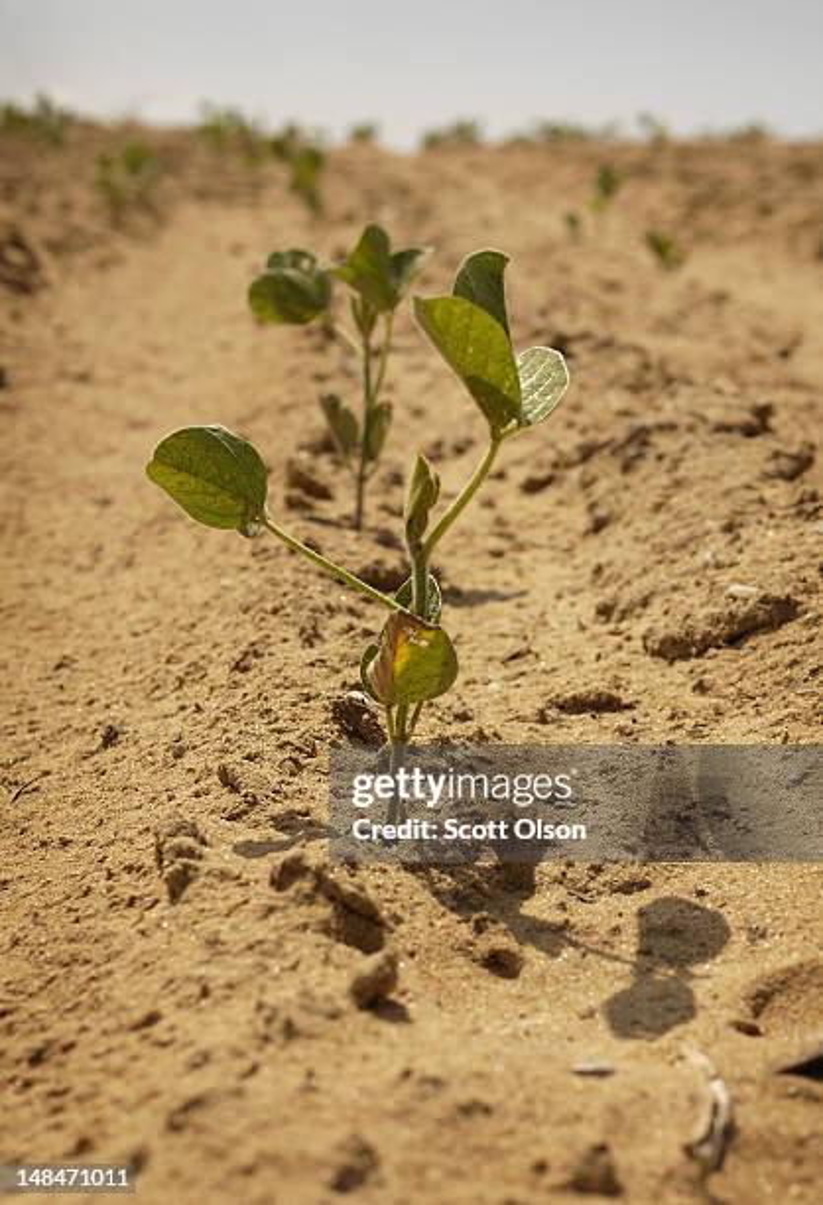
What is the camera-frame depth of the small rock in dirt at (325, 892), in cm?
153.1
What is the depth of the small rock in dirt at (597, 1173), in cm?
113.2
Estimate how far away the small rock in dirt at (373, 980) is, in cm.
140.6
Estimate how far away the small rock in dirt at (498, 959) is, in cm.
157.0
